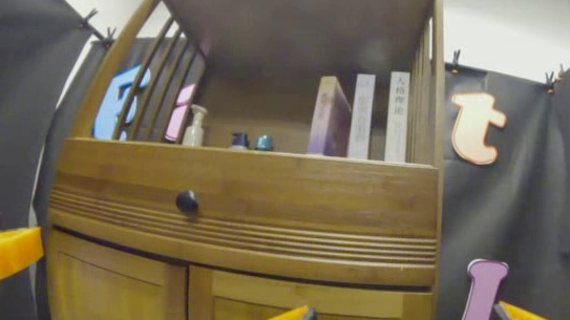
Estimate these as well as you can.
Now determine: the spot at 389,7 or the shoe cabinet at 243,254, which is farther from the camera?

the spot at 389,7

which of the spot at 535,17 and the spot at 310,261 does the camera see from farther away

the spot at 535,17

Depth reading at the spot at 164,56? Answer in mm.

about 727mm

